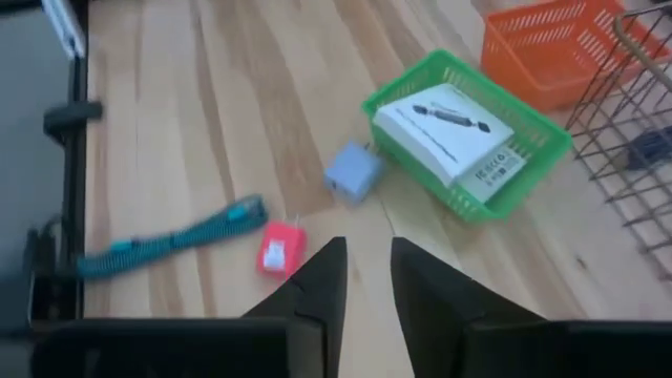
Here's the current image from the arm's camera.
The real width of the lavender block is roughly 43 mm.
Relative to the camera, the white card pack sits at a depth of 282 mm.
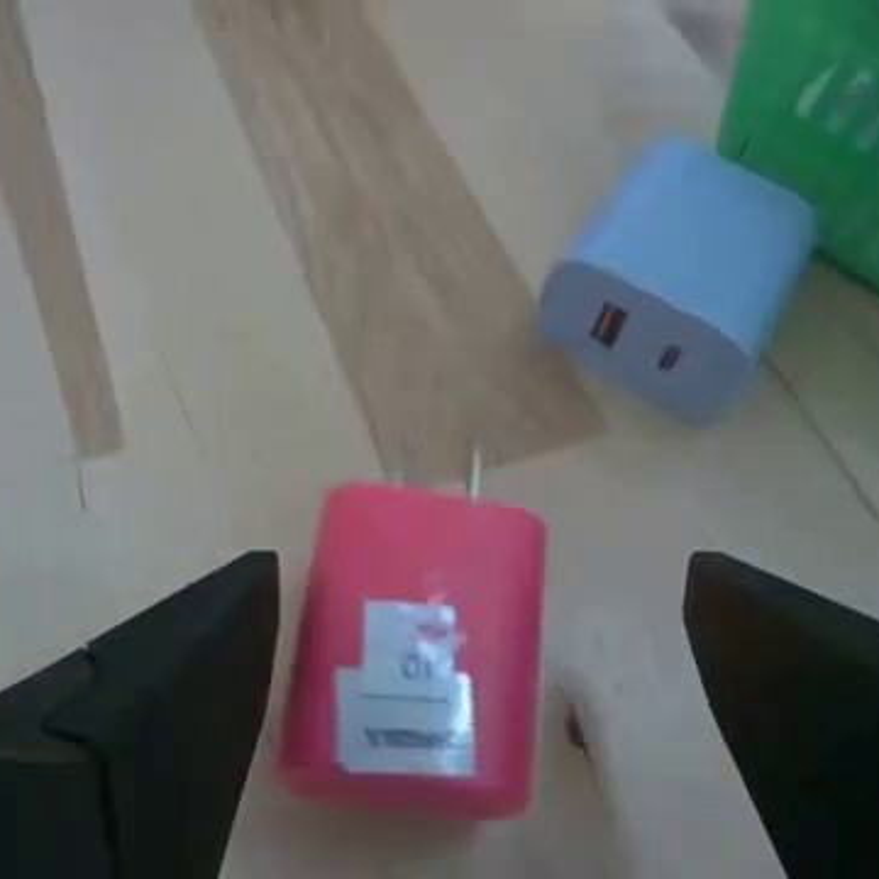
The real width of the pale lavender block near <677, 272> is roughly 39 mm.
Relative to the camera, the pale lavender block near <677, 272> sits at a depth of 147 mm.
